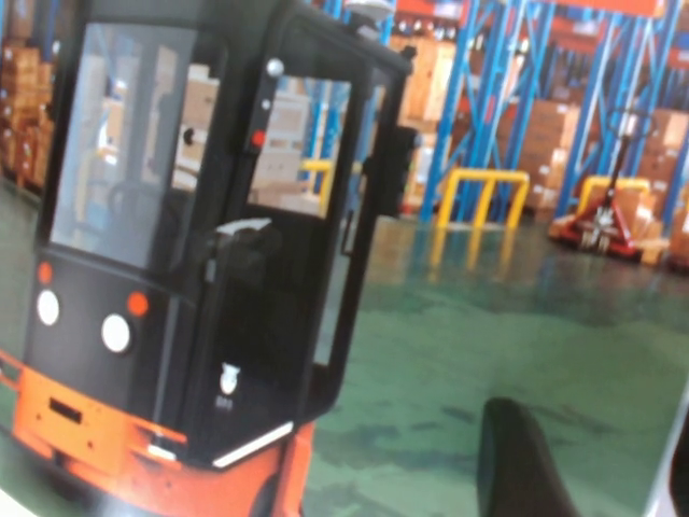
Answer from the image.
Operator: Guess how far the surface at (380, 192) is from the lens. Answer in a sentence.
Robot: Relative to the camera, the surface at (380, 192) sits at a depth of 13cm.
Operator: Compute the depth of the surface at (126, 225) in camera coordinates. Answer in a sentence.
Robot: The distance from the camera to the surface at (126, 225) is 14cm.
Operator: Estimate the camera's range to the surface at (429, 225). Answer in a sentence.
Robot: The surface at (429, 225) lies at roughly 13cm from the camera.
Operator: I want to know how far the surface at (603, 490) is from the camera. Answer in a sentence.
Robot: Measured from the camera, the surface at (603, 490) is 13cm away.
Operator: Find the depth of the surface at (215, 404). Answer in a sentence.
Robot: From the viewpoint of this photo, the surface at (215, 404) is 14cm away.
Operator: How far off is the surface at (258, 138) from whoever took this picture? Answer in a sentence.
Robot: The distance between the lens and the surface at (258, 138) is 13cm.
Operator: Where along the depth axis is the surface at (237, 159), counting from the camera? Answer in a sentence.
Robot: The distance between the lens and the surface at (237, 159) is 13cm.
